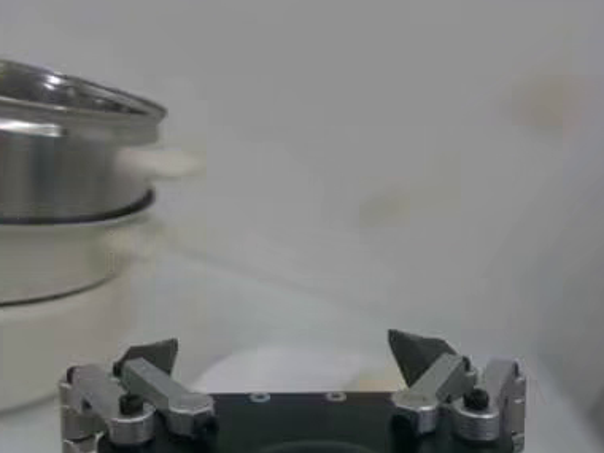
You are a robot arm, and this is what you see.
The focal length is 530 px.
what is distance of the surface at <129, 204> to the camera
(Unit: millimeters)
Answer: 361 millimeters.
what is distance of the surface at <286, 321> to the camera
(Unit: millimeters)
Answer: 707 millimeters.
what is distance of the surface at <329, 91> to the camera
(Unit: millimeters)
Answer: 652 millimeters.
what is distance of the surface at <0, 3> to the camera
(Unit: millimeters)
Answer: 687 millimeters.
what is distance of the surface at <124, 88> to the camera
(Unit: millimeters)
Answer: 689 millimeters.
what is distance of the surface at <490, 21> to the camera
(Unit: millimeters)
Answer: 620 millimeters.
